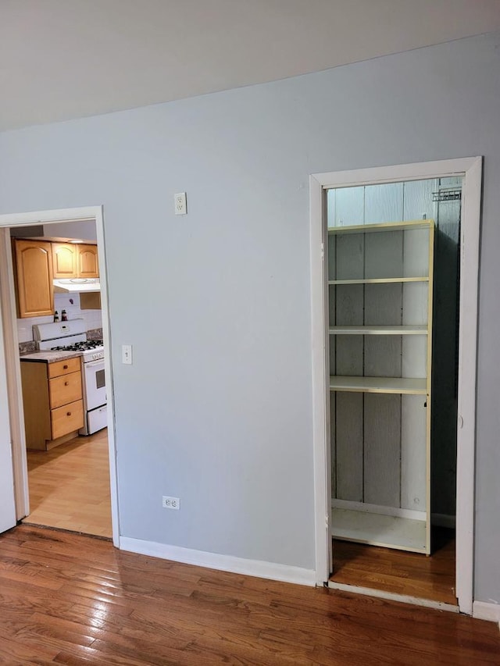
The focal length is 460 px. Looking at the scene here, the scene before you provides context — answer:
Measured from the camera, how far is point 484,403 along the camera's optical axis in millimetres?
2135

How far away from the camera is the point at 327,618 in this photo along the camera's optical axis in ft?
7.41

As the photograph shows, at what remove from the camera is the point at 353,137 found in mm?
2225

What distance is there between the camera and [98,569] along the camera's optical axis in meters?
2.73

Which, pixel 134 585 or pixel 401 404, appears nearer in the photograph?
pixel 134 585

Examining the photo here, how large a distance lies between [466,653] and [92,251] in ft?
16.9

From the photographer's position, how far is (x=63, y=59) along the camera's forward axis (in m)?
2.04

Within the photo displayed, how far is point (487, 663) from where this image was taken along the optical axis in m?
1.96

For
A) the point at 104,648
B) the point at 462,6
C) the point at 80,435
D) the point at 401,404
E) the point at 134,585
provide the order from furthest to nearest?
the point at 80,435 > the point at 401,404 > the point at 134,585 > the point at 104,648 > the point at 462,6

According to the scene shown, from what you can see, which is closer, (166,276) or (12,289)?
(166,276)

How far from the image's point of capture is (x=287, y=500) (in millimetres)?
2531

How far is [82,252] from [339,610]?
453 centimetres

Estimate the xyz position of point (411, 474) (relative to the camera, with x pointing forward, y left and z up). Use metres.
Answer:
(3.03, -1.05, -0.92)

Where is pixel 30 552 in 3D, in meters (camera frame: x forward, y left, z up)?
(2.95, 1.39, -1.39)

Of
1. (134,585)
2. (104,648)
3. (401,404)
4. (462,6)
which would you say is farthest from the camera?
(401,404)

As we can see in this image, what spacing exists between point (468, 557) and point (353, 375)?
1276mm

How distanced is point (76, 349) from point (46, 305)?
58 cm

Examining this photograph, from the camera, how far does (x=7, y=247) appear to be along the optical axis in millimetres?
3244

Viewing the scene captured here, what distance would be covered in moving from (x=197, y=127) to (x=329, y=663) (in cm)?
266

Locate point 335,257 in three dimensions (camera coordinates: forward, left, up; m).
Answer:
(3.12, -0.58, 0.51)

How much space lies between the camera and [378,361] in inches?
122

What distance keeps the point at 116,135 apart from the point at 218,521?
2.32 metres

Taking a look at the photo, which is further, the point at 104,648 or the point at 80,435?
the point at 80,435
